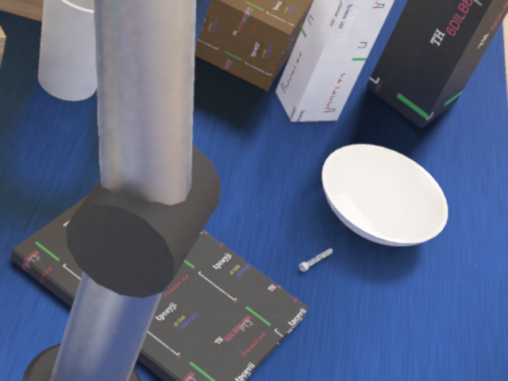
Seen from the camera, the bowl near x=383, y=195 lies at a depth of 35 inches.
From where the picture was taken, the bolt near x=315, y=259 is about 32 inches away.
From where the picture was taken, the surface at x=189, y=351 is about 28 inches away.
